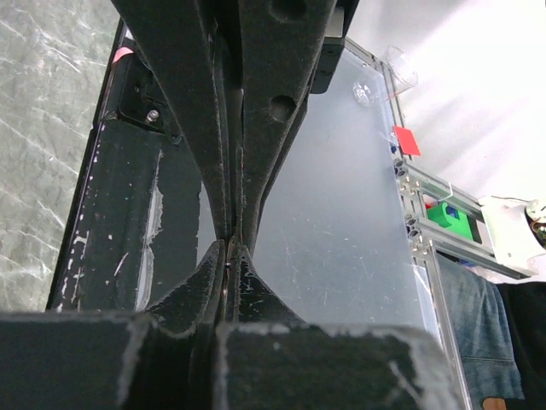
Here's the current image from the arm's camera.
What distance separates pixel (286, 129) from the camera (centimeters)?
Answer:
About 11.5 centimeters.
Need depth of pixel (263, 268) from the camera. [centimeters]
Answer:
About 41.4 centimeters.
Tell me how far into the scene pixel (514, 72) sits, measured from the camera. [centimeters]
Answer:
About 113.3 centimeters.
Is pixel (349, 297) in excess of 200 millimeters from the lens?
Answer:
Yes.
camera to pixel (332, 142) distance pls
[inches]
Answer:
About 23.7 inches.
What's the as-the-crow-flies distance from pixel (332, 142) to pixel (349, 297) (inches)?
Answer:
About 9.9 inches.
